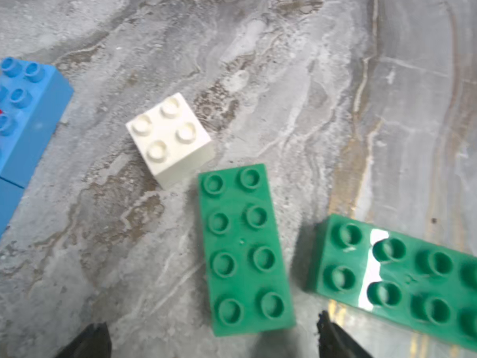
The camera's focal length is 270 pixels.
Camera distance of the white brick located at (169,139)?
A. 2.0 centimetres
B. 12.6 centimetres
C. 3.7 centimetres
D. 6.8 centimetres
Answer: B
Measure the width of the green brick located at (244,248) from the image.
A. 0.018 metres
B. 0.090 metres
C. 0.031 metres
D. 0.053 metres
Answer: C
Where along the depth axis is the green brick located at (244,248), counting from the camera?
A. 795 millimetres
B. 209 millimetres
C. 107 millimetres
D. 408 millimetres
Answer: C
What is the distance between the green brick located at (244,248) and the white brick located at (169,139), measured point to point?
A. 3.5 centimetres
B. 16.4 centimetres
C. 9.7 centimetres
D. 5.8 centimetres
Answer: D
